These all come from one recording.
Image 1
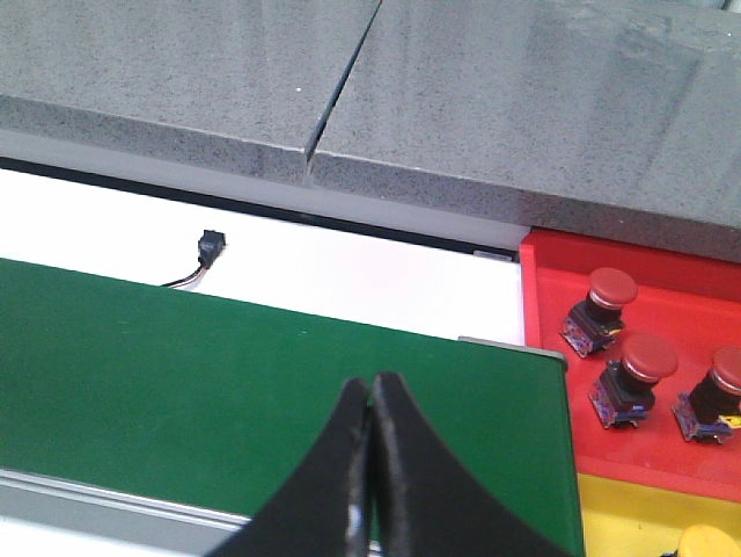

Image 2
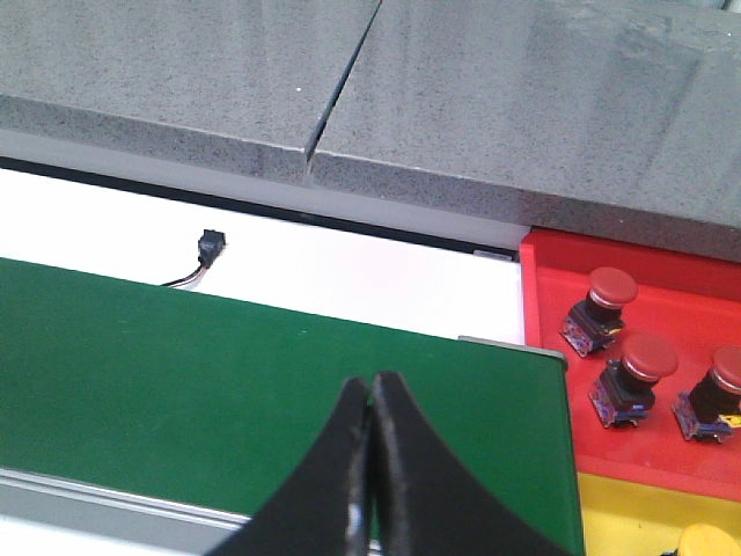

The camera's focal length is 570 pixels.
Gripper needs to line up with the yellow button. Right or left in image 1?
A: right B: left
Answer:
A: right
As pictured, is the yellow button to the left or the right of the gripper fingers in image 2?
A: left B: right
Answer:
B: right
